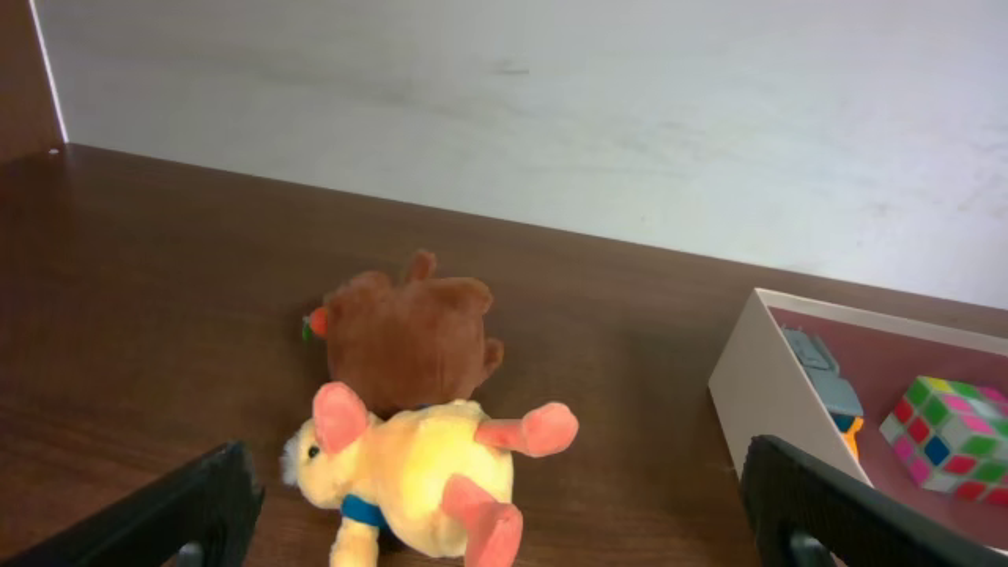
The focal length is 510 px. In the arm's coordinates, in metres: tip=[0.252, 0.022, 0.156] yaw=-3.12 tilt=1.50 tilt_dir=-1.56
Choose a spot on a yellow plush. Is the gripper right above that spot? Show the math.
Yellow plush: pixel (415, 473)
Spot straight below the gripper: below the picture
Offset right in the picture ≈ -0.020 m
Offset up in the picture ≈ 0.083 m
Picture right, in the arm's axes = (cos(yaw), sin(yaw)) = (cos(-3.12), sin(-3.12)) = (-1.000, -0.022)
Picture up, in the arm's axes = (-sin(yaw), cos(yaw)) = (0.022, -1.000)
Move = offset right × picture right + offset up × picture up = -0.020 × (-1.000, -0.022) + 0.083 × (0.022, -1.000) = (0.022, -0.083) m
Target = tip + move = (0.252, 0.022) + (0.022, -0.083) = (0.274, -0.061) m
Length of the move = √(0.022² + (-0.083)²) = 0.086 m
Lined up (within 0.02 m)? 0.086 ≥ 0.02, so no
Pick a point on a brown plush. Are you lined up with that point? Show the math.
Brown plush: pixel (411, 352)
Spot straight below the gripper: below the picture
Offset right in the picture ≈ -0.034 m
Offset up in the picture ≈ 0.165 m
Picture right, in the arm's axes = (cos(yaw), sin(yaw)) = (cos(-3.12), sin(-3.12)) = (-1.000, -0.022)
Picture up, in the arm's axes = (-sin(yaw), cos(yaw)) = (0.022, -1.000)
Move = offset right × picture right + offset up × picture up = -0.034 × (-1.000, -0.022) + 0.165 × (0.022, -1.000) = (0.038, -0.164) m
Target = tip + move = (0.252, 0.022) + (0.038, -0.164) = (0.290, -0.142) m
Length of the move = √(0.038² + (-0.164)²) = 0.168 m
Lined up (within 0.02 m)? 0.168 ≥ 0.02, so no
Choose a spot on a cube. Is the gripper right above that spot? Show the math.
Cube: pixel (942, 427)
Spot straight below the gripper: below the picture
Offset right in the picture ≈ 0.318 m
Offset up in the picture ≈ 0.178 m
Picture right, in the arm's axes = (cos(yaw), sin(yaw)) = (cos(-3.12), sin(-3.12)) = (-1.000, -0.022)
Picture up, in the arm's axes = (-sin(yaw), cos(yaw)) = (0.022, -1.000)
Move = offset right × picture right + offset up × picture up = 0.318 × (-1.000, -0.022) + 0.178 × (0.022, -1.000) = (-0.314, -0.185) m
Target = tip + move = (0.252, 0.022) + (-0.314, -0.185) = (-0.062, -0.163) m
Length of the move = √((-0.314)² + (-0.185)²) = 0.364 m
Lined up (within 0.02 m)? 0.364 ≥ 0.02, so no
